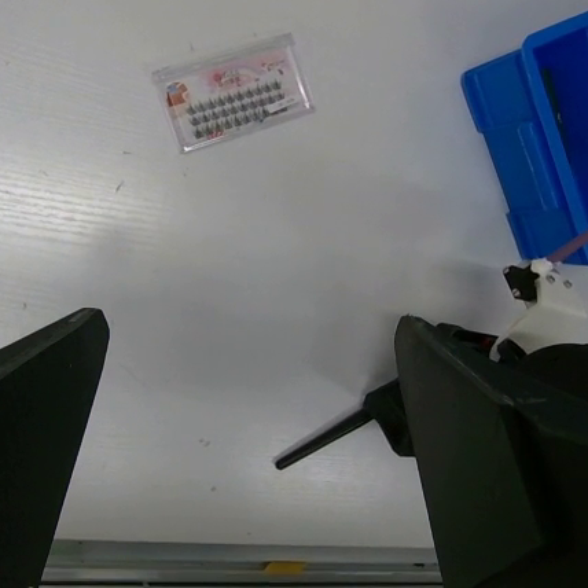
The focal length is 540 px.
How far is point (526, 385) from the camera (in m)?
0.094
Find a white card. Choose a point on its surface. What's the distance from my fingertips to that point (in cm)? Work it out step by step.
Where the fingertips would meet: pixel (247, 323), depth ≈ 14.9 cm
White card: pixel (235, 94), depth ≈ 42.6 cm
Ahead = object depth - fingertip depth = 42.6 - 14.9 = 27.7 cm
Right of the fingertips ≈ -2.1 cm
Down from the fingertips ≈ -15.0 cm
Distance = √(ahead² + right² + down²) = √(27.7² + (-2.1)² + (-15.0)²) = 31.6 cm
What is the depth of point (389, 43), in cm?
46.2
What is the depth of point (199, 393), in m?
0.429
